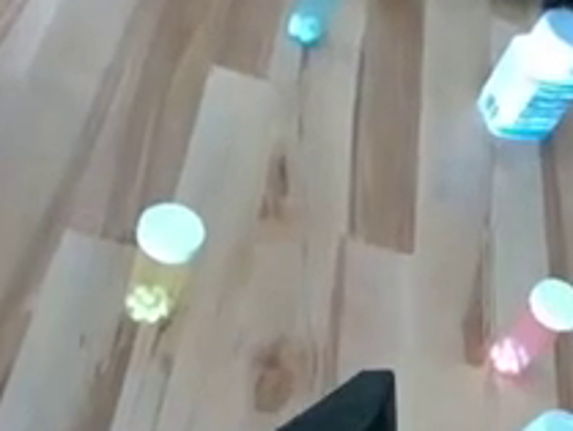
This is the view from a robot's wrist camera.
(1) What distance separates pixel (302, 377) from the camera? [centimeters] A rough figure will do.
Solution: 43
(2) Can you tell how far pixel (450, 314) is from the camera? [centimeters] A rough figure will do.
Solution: 48
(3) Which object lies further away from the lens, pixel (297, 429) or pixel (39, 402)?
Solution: pixel (39, 402)
